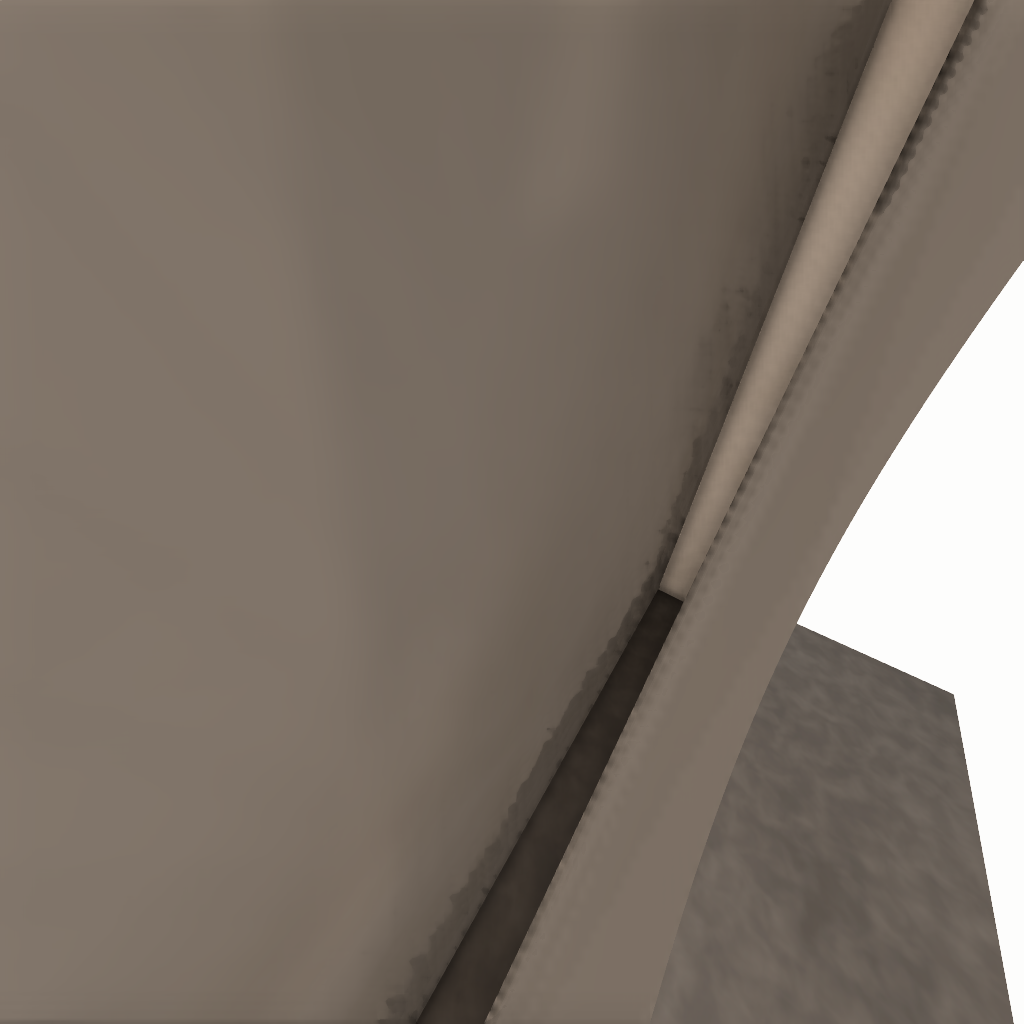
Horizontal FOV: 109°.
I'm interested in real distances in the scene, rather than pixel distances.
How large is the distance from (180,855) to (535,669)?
9.41 inches

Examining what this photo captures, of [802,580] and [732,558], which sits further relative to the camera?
[732,558]

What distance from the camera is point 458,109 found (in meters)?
0.07

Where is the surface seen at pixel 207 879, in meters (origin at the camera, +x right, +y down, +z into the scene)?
(-0.085, 0.102, 0.101)

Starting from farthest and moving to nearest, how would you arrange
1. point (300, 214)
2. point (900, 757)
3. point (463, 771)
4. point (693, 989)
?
point (900, 757) → point (693, 989) → point (463, 771) → point (300, 214)

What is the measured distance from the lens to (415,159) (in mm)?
72

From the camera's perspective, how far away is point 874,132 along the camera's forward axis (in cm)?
49.5

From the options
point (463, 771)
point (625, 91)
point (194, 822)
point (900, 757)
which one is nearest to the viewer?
point (194, 822)

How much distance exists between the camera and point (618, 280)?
6.24 inches

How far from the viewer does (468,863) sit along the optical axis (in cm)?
39.0

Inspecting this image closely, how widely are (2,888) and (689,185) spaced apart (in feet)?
1.02

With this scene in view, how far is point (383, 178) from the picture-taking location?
69mm

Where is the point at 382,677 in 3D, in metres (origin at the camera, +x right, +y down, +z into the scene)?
(-0.047, 0.060, 0.131)

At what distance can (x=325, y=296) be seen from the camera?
2.70 inches

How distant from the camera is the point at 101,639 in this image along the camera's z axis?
0.06m

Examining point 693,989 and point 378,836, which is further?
point 693,989

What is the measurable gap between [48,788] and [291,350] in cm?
8.8

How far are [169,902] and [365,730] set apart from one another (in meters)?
0.06

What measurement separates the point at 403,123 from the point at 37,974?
7.24 inches

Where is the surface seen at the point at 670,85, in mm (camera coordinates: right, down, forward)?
(58, -157, 133)

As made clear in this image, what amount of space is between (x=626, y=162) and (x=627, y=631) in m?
0.86

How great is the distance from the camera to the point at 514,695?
0.921 feet

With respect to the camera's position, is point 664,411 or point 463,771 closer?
point 463,771
